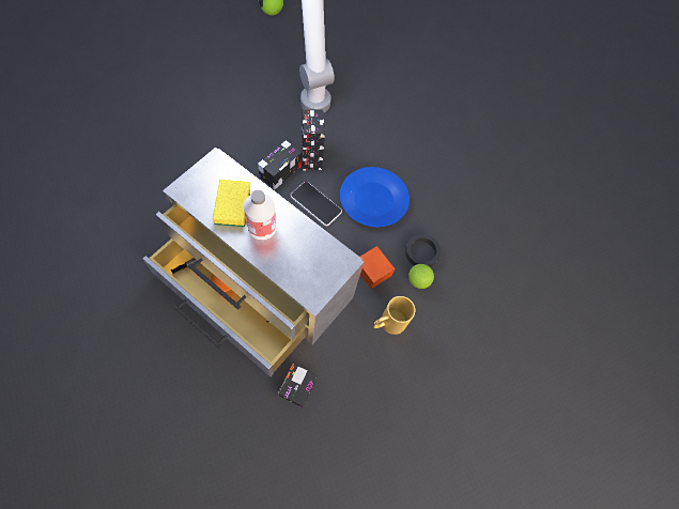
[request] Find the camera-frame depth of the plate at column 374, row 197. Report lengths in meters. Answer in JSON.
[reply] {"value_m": 1.48}
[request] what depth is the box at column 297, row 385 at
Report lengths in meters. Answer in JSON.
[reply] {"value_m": 1.19}
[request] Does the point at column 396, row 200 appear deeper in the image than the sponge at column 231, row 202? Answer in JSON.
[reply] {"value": true}
